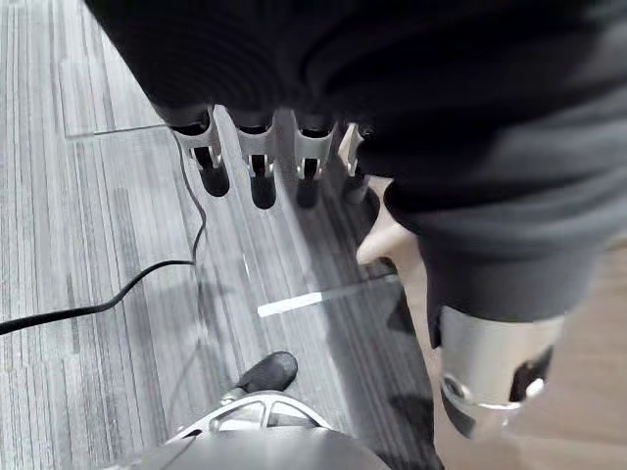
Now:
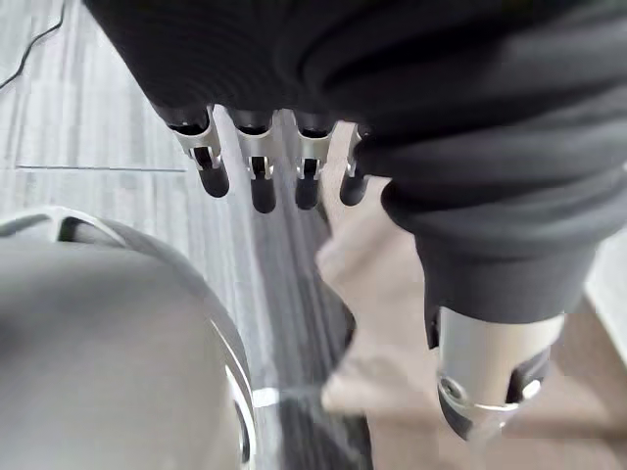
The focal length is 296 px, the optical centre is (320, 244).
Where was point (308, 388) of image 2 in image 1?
[346, 289]
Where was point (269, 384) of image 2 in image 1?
[311, 288]
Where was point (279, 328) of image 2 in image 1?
[313, 244]
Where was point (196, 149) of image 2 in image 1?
on the gripper
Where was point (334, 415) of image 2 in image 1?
[371, 308]
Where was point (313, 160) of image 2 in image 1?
on the gripper
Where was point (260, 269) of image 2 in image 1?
[288, 197]
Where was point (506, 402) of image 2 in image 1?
on the gripper
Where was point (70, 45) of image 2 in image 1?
[82, 23]
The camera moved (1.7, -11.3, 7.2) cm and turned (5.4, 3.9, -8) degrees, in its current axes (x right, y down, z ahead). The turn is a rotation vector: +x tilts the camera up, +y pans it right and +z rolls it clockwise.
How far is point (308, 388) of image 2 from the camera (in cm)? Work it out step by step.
Same point in image 1: (346, 289)
Lens distortion: small
Without the rotation = (346, 289) rotated by (-5.4, -3.9, 8) degrees = (318, 320)
Shift in y = 320 - 388 = -68 px
Pixels from centre = 320 - 244 = 76 px
Depth = (focal length * move down - pixels from centre * move ahead) / shift = (296 * (-11.3) - 76 * 7.2) / (-68) = (-3344.8 - 547.2) / (-68) = -3892 / (-68) = 57.2 cm
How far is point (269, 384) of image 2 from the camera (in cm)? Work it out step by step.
Same point in image 1: (311, 288)
Lens distortion: small
Without the rotation = (311, 288) rotated by (-5.4, -3.9, 8) degrees = (282, 314)
Shift in y = 314 - 384 = -70 px
Pixels from centre = 314 - 244 = 70 px
Depth = (focal length * move down - pixels from centre * move ahead) / shift = (296 * (-11.3) - 70 * 7.2) / (-70) = (-3344.8 - 504) / (-70) = -3848.8 / (-70) = 55.0 cm
